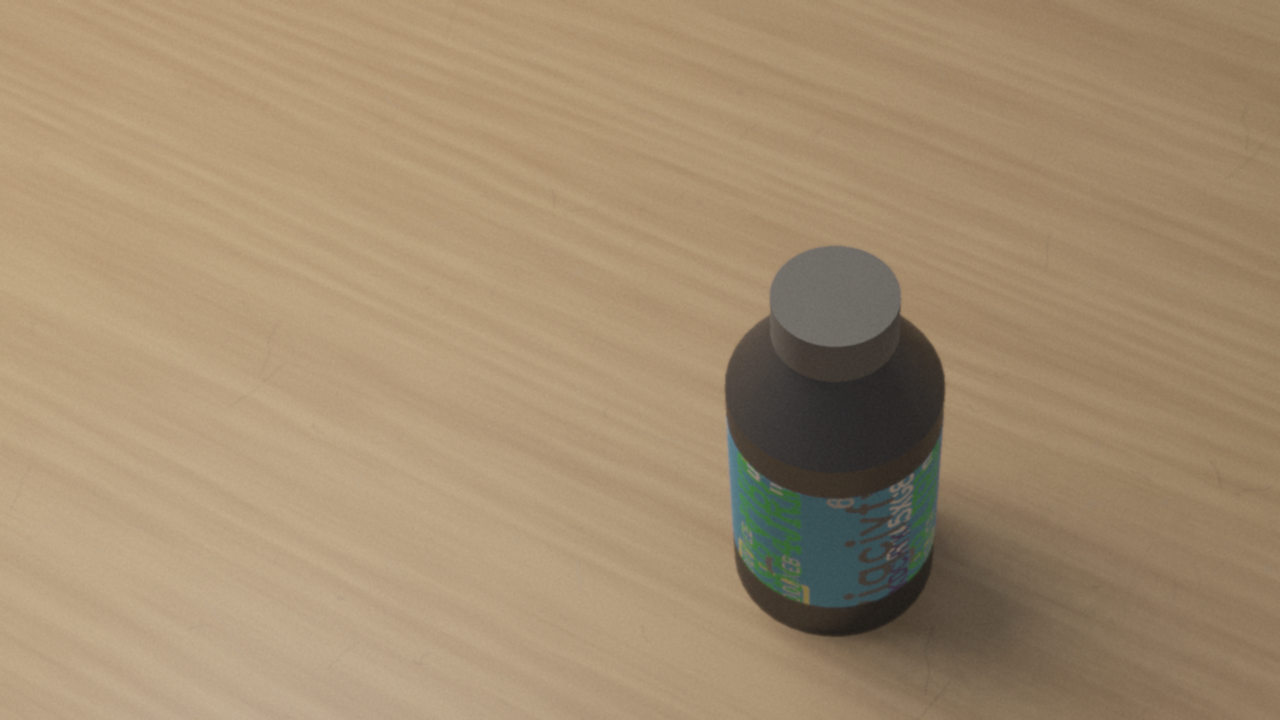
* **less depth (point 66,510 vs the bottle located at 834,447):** the bottle located at 834,447
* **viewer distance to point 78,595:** 576 mm
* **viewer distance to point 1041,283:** 621 mm
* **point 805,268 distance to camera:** 490 mm
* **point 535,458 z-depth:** 594 mm
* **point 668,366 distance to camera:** 611 mm
